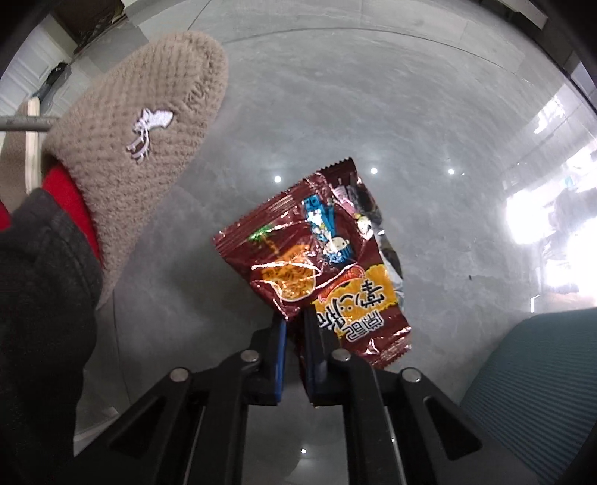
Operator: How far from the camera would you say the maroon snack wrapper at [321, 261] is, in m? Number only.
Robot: 0.108
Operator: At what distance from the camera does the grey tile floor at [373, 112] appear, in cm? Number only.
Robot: 15.4
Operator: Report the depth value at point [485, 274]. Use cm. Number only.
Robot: 12.5
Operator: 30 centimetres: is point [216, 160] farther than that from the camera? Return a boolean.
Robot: false
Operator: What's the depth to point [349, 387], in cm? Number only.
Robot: 6.3
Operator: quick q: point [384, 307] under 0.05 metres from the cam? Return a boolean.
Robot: false
